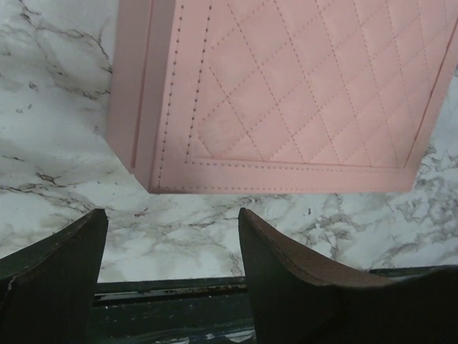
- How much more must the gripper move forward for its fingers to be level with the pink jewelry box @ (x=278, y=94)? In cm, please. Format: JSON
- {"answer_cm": 6.3}
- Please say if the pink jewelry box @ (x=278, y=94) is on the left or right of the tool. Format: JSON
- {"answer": "right"}
